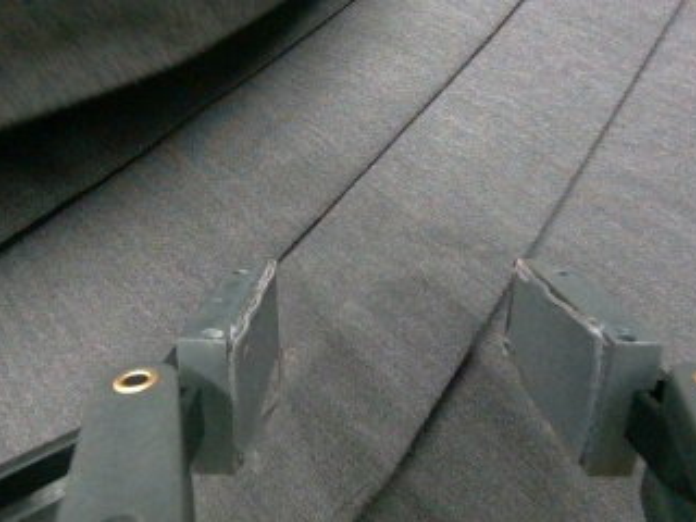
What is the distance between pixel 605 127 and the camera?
0.14 m

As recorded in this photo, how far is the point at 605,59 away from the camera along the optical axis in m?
0.16

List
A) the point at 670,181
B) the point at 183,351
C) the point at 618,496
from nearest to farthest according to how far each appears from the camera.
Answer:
the point at 183,351, the point at 618,496, the point at 670,181

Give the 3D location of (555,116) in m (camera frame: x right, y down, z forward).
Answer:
(0.065, -0.045, 0.147)

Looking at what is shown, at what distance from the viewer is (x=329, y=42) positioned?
0.17m

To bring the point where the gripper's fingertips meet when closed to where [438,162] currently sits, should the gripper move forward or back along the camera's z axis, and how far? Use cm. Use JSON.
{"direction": "forward", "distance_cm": 3.1}

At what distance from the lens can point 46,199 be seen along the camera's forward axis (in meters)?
0.15

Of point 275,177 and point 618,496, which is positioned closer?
point 618,496

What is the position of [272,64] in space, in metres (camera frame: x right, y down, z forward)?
(-0.027, -0.071, 0.170)

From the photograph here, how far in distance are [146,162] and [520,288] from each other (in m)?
0.12

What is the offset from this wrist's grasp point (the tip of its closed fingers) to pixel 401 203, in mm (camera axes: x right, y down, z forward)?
(6, -23, 26)

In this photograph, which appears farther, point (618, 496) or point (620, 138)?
point (620, 138)

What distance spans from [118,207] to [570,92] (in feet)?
0.49

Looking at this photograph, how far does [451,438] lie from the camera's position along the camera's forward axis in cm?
10.8

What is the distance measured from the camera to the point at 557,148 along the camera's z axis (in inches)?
5.55

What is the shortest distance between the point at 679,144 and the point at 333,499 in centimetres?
13.8

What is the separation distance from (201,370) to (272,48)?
0.481ft

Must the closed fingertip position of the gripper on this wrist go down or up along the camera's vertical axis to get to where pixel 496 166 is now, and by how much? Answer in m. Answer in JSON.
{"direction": "up", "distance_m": 0.035}

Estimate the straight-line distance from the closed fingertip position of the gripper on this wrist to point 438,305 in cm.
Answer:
1.7

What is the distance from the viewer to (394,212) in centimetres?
13.7

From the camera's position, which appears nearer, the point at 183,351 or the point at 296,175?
the point at 183,351

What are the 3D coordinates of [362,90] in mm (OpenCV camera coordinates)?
(5, -58, 160)

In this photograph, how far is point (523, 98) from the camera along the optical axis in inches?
5.97

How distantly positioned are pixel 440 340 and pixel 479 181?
5.0 cm

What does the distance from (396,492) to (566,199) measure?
0.09 meters

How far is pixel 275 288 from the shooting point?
0.09 metres

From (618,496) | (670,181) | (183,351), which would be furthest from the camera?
(670,181)
